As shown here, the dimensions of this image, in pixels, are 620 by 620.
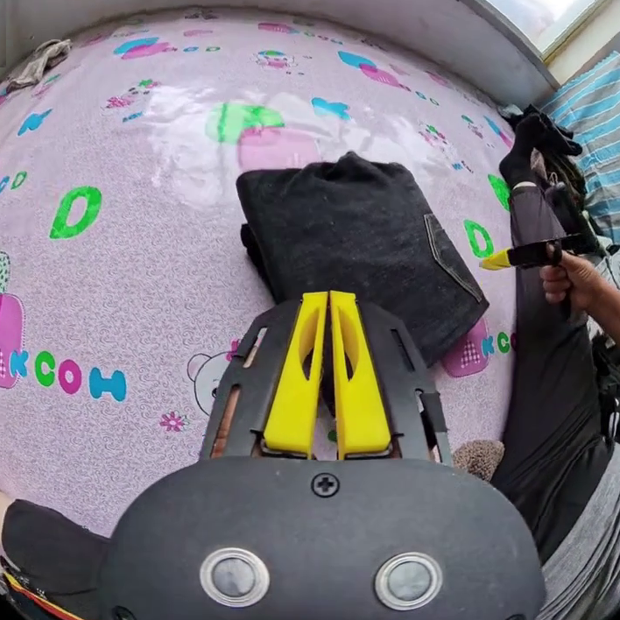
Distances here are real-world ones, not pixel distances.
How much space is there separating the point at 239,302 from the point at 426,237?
0.216 meters

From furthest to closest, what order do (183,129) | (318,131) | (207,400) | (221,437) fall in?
(318,131) → (183,129) → (207,400) → (221,437)

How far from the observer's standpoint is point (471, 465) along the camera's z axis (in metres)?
0.220

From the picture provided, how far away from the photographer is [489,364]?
0.964ft

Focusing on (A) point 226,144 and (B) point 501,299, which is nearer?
(A) point 226,144

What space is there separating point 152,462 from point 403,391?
0.738 feet

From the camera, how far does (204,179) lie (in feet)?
0.803

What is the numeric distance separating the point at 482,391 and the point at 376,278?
23.8 cm

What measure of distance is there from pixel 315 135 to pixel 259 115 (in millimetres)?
91

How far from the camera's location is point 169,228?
22.3cm

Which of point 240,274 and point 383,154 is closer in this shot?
point 240,274

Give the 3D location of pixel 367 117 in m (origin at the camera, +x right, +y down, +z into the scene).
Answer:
(0.102, -0.346, 0.355)

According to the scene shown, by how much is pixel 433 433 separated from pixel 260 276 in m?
0.206

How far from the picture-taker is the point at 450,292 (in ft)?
0.790

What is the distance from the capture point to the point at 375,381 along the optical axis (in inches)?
3.08

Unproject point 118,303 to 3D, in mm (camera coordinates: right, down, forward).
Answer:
(-181, -4, 192)

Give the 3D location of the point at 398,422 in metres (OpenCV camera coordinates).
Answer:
(0.026, 0.033, 0.065)

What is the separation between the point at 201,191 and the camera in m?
0.241

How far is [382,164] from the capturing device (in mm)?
278

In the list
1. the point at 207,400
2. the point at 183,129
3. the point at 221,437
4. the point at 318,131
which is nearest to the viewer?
the point at 221,437

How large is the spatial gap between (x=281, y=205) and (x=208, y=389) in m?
0.173

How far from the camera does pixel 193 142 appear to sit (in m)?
0.253

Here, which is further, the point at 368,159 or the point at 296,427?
the point at 368,159
